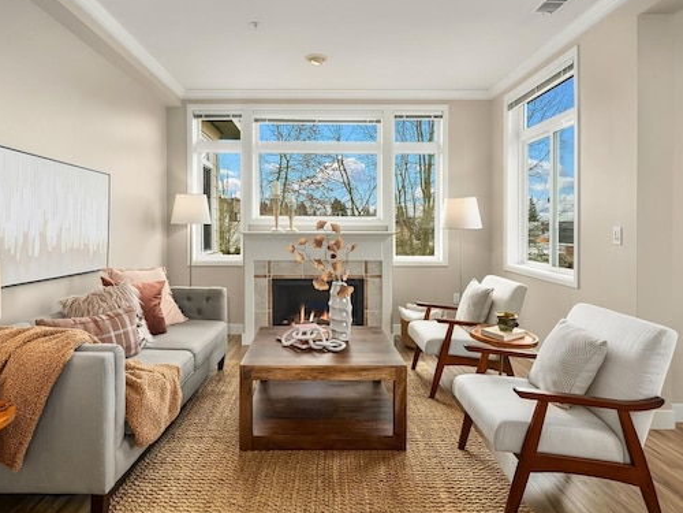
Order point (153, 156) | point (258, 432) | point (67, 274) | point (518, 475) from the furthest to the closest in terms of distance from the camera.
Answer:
1. point (153, 156)
2. point (67, 274)
3. point (258, 432)
4. point (518, 475)

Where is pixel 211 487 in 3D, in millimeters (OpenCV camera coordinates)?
(-628, 1106, 2212)

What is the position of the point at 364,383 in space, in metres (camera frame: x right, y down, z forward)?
(0.16, 0.93, 3.44)

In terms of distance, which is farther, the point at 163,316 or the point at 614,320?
the point at 163,316

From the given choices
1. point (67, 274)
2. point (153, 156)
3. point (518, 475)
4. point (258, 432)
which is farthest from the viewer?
point (153, 156)

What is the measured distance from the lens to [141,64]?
4.03 m

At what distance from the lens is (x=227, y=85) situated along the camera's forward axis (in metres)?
5.01

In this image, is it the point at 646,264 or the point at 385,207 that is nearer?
the point at 646,264

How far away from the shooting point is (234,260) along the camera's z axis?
539 cm

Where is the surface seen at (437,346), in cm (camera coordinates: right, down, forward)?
(71, 67, 350)

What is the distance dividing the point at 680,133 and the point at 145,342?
3699 millimetres

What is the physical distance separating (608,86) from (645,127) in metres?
0.48

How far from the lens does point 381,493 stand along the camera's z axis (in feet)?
7.22

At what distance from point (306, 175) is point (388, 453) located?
3.60 m

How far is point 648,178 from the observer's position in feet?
9.80

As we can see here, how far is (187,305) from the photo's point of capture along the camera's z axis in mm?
3991

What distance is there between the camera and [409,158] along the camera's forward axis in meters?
5.55

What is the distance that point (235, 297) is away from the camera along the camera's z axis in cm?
541

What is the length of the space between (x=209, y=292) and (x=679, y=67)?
3717mm

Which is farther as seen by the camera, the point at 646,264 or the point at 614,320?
the point at 646,264

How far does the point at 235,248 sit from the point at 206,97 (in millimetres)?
1724

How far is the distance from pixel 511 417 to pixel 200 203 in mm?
3748

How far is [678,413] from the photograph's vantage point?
313cm
